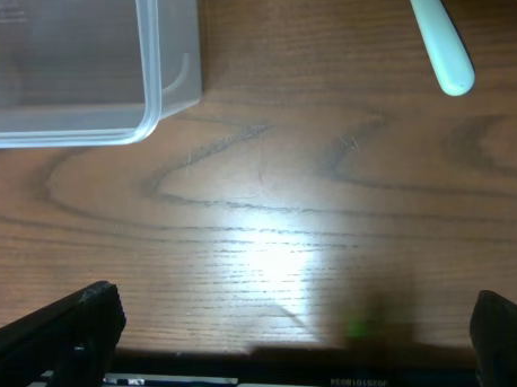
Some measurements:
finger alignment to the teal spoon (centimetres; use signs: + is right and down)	[+9.9, -4.7]
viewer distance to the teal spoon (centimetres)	23.1
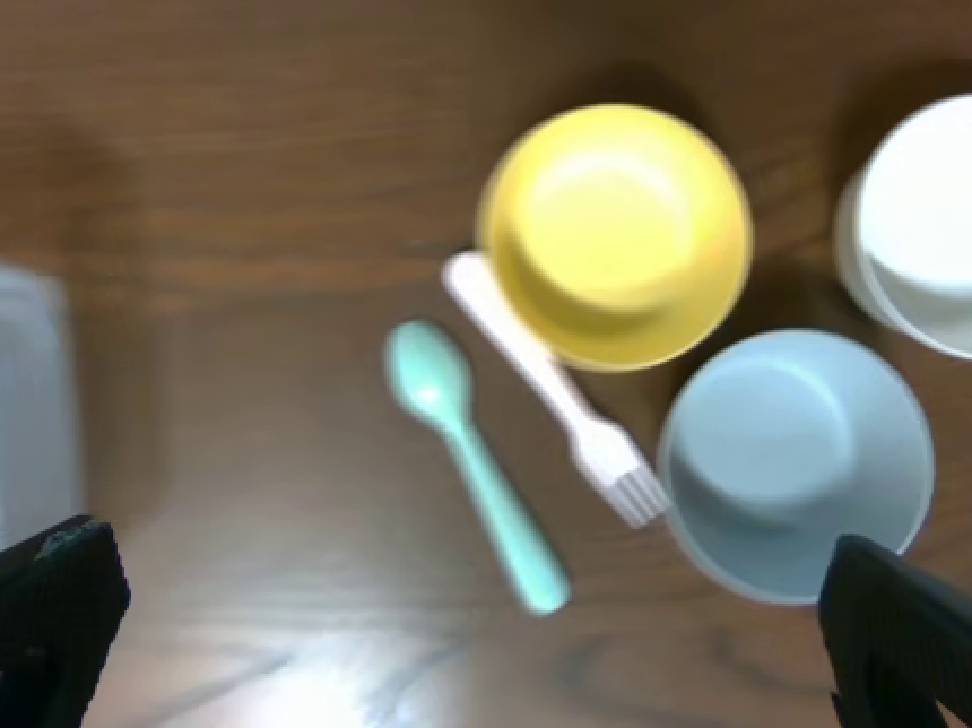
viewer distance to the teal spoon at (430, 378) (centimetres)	36.6
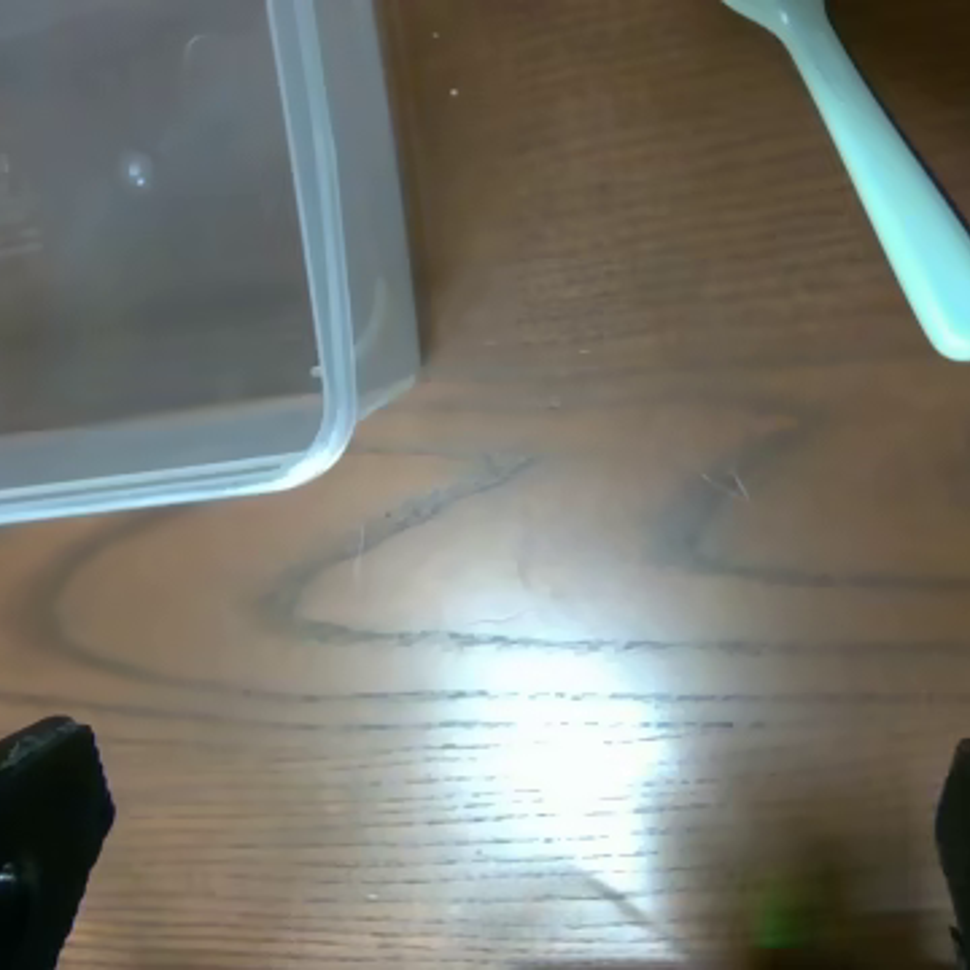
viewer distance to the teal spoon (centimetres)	23.7
